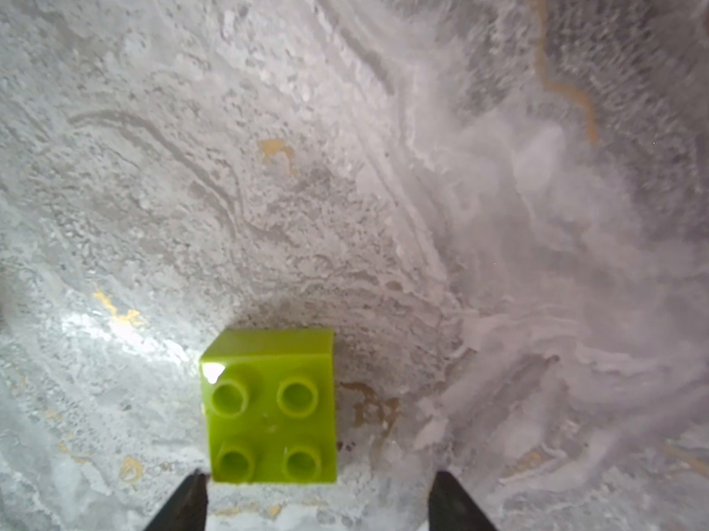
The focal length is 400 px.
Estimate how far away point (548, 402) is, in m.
0.111
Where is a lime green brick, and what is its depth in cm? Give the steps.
Location: (269, 408)
Edge pixels: (203, 408), (335, 405)
Span in pixels = √((335 − 203)² + (408 − 405)²) = 132 px
Actual span ≈ 3.1 cm
Distance = focal length × actual span ÷ span in pixels = 400 × 3.1 ÷ 132 = 9.4 cm
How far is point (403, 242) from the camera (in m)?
0.106
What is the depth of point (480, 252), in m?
0.105
